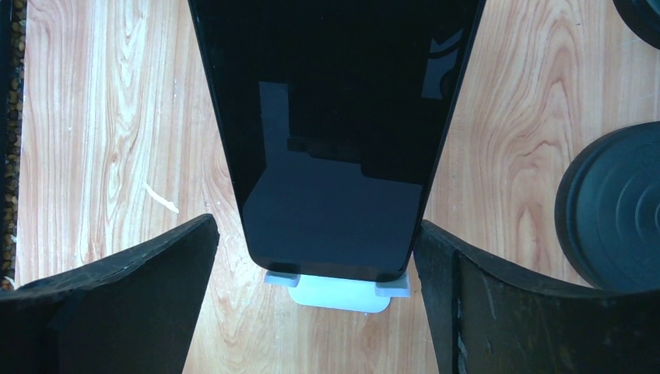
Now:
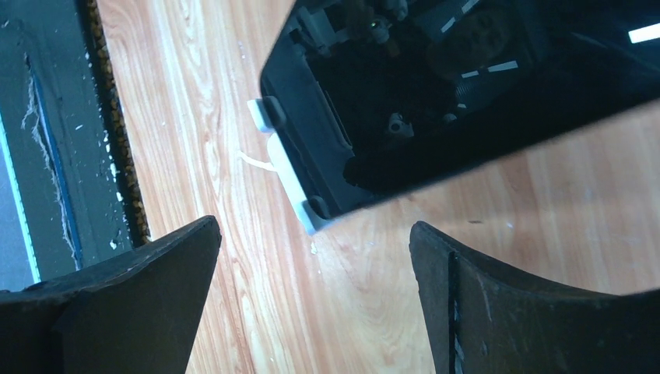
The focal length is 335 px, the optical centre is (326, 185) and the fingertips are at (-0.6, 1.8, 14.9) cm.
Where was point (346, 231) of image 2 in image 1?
[228, 285]
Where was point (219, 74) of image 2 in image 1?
[145, 102]
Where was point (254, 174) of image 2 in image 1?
[154, 209]
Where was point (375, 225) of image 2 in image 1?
[255, 287]
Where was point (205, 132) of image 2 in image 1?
[113, 153]
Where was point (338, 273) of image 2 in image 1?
[211, 322]
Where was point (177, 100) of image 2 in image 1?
[92, 111]
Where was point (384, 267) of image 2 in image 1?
[253, 326]
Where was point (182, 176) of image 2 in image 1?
[75, 188]
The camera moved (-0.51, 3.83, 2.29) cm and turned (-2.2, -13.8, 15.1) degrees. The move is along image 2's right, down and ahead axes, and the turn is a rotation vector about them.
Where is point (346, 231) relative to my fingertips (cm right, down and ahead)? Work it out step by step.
In image 1: (228, 285)
Lens distortion: small
Corrected for the turn = (228, 285) rotated by (2.2, 13.8, -15.1) degrees = (337, 279)
Disparity in y = 279 - 231 = 48 px
Pixels from centre = 279 - 185 = 94 px
Depth = (focal length * move down - pixels from centre * move ahead) / disparity = (335 * 3.83 - 94 * 2.29) / 48 = (1283.05 - 215.26) / 48 = 1067.79 / 48 = 22.2 cm
Right of the camera = (x - centre x) * depth / focal length = (346 - 326) * 22.2 / 335 = 1.3 cm
Down from the camera = (y - centre y) * depth / focal length = (231 - 185) * 22.2 / 335 = 3.0 cm
From the fingertips = (right, down, depth) - fingertips = (1.3, 3.0, 22.2) - (-0.6, 1.8, 14.9) = (1.9, 1.2, 7.3) cm
Between the fingers? no
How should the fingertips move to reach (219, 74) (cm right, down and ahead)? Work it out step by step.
In image 1: (145, 102)
Lens distortion: small
Corrected for the turn = (145, 102) rotated by (2.2, 13.8, -15.1) degrees = (222, 133)
Disparity in y = 133 - 74 = 59 px
Pixels from centre = 133 - 185 = -52 px
Depth = (focal length * move down - pixels from centre * move ahead) / disparity = (335 * 3.83 - (-52) * 2.29) / 59 = (1283.05 - (-119.08)) / 59 = 1402.13 / 59 = 23.8 cm
Right of the camera = (x - centre x) * depth / focal length = (219 - 326) * 23.8 / 335 = -7.6 cm
Down from the camera = (y - centre y) * depth / focal length = (74 - 185) * 23.8 / 335 = -7.9 cm
From the fingertips = (right, down, depth) - fingertips = (-7.6, -7.9, 23.8) - (-0.6, 1.8, 14.9) = (-7.0, -9.7, 8.9) cm
Between the fingers? no
